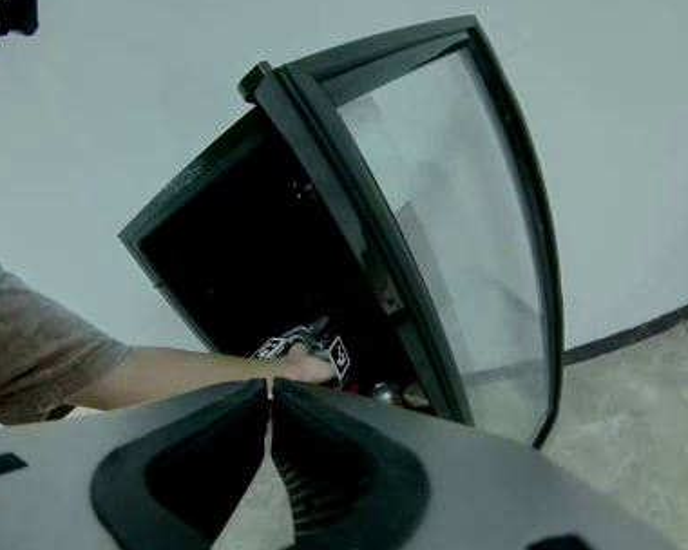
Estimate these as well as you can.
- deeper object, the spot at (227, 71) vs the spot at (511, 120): the spot at (227, 71)
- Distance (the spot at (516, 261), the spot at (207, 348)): 74.3 cm
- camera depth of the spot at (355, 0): 41.5 cm
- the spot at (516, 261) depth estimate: 68.5 cm
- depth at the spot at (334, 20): 44.3 cm
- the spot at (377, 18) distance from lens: 43.7 cm
